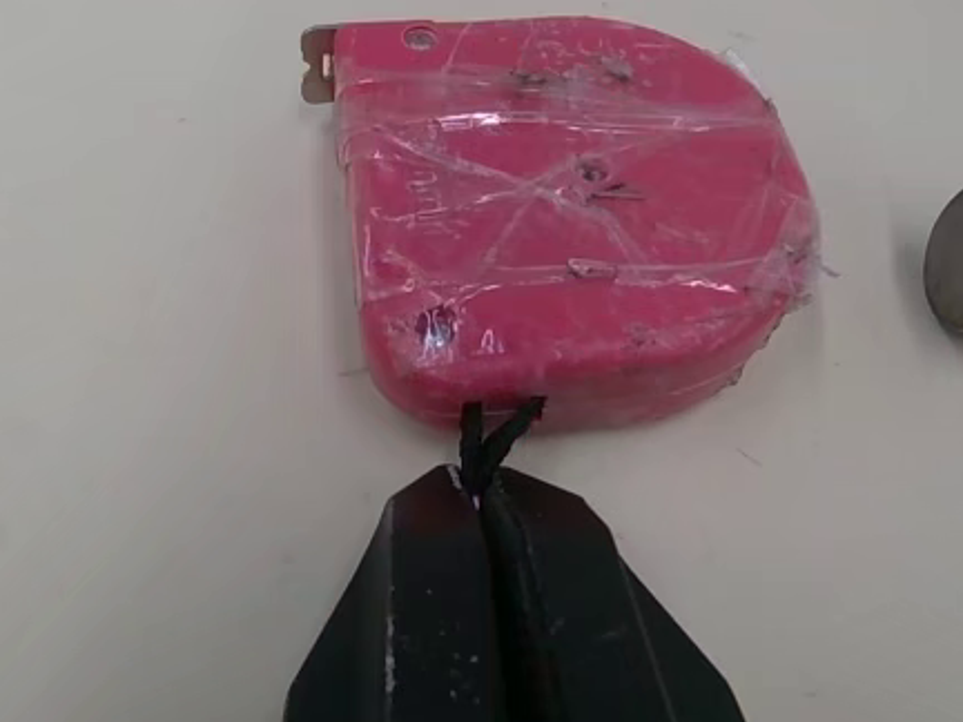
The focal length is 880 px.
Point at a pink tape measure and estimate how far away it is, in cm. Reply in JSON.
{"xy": [576, 219], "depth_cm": 10.5}
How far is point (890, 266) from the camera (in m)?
0.118
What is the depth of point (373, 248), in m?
0.102
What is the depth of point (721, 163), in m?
0.111
